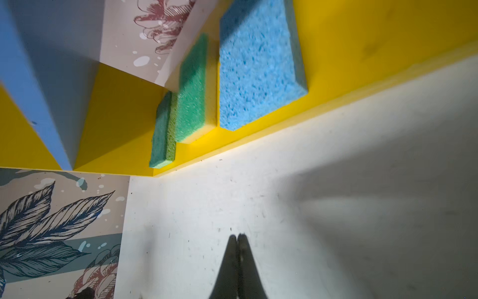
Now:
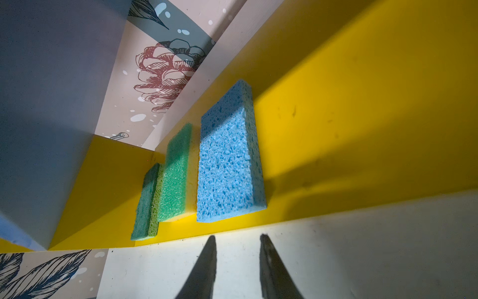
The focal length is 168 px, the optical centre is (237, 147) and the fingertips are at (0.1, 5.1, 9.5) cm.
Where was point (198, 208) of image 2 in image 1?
[221, 114]
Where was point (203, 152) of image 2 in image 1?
[224, 55]
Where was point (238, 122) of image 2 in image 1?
out of view
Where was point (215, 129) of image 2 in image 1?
[239, 23]
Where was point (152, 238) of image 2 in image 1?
[170, 163]
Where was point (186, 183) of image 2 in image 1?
[204, 96]
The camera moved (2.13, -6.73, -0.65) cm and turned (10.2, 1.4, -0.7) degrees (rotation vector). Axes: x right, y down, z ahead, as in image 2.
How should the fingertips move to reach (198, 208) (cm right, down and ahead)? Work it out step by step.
In image 1: (221, 114)
Lens distortion: small, but non-square pixels can throw off triangulation
Depth ≈ 16.2 cm
Right of the camera ≈ -3.7 cm
Down from the camera ≈ 5.5 cm
Offset = (right, down, depth) - fingertips = (-3.7, 5.5, 16.2) - (0.1, 5.1, 9.5) = (-3.8, 0.4, 6.7) cm
Between the fingers? no
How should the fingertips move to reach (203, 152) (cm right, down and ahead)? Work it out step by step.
In image 1: (224, 55)
Lens distortion: small, but non-square pixels can throw off triangulation
Depth ≈ 18.4 cm
Right of the camera = (x - centre x) × depth / focal length = (203 - 237) × 18.4 / 168 = -3.7 cm
Down from the camera = (y - centre y) × depth / focal length = (152 - 147) × 18.4 / 168 = 0.5 cm
Offset = (right, down, depth) - fingertips = (-3.7, 0.5, 18.4) - (0.1, 5.1, 9.5) = (-3.8, -4.6, 8.9) cm
Between the fingers? no
